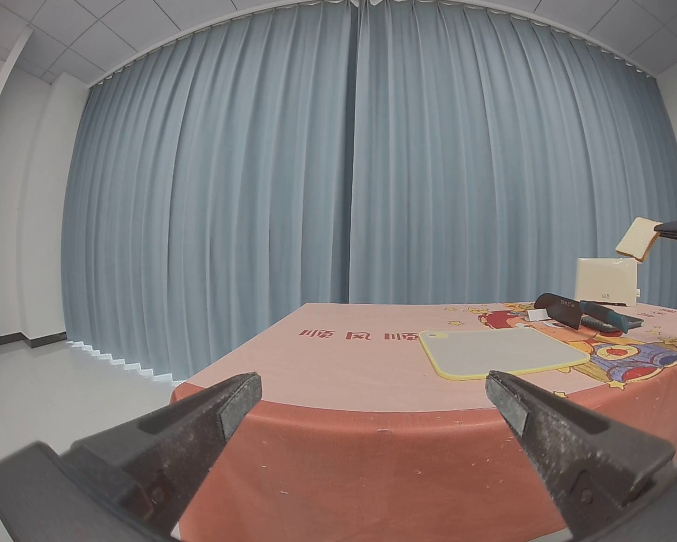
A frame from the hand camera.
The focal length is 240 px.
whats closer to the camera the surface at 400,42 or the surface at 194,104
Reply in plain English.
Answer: Of the surface at 400,42 and the surface at 194,104, nearest the camera position is the surface at 400,42.
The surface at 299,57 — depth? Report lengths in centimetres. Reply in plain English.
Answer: Measured from the camera, the surface at 299,57 is 125.5 cm away.
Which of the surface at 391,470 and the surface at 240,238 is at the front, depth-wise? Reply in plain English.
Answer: In the depth comparison of the surface at 391,470 and the surface at 240,238, the closer one is the surface at 391,470.
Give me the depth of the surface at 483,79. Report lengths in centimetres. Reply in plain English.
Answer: Relative to the camera, the surface at 483,79 sits at a depth of 106.7 cm.
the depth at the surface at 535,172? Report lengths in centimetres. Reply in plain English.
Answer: Seen from the camera, the surface at 535,172 lies at a depth of 107.1 cm.
